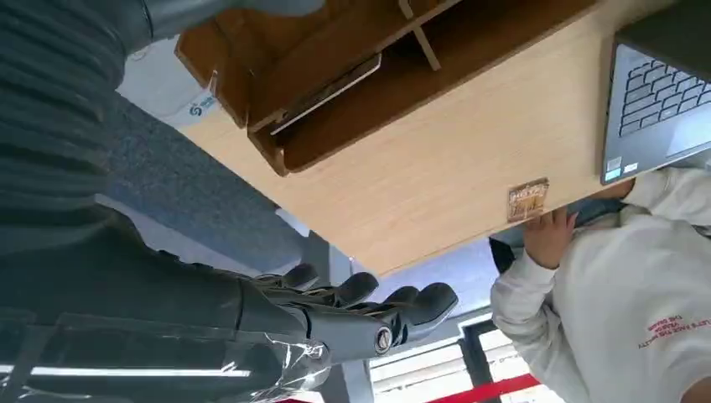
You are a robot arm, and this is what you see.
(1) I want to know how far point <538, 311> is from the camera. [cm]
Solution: around 89.9 centimetres
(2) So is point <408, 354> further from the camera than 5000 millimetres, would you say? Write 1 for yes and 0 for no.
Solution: 0
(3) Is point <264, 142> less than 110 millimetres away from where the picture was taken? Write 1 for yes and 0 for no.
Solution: 0
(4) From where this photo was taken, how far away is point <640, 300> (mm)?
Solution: around 747 millimetres
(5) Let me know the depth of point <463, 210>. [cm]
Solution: around 52.3 centimetres
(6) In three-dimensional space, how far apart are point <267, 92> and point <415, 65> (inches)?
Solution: around 3.3 inches
